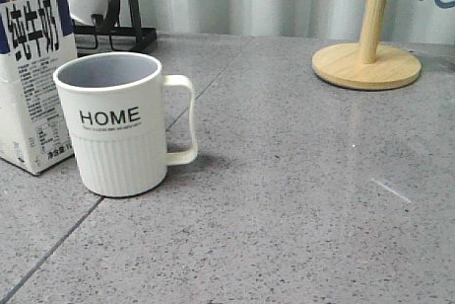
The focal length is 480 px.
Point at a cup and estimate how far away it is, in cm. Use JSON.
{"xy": [109, 91], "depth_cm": 34.6}
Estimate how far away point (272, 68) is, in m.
0.630
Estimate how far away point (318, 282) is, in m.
0.313
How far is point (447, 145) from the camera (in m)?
0.446
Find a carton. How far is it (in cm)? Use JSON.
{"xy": [13, 32], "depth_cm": 37.2}
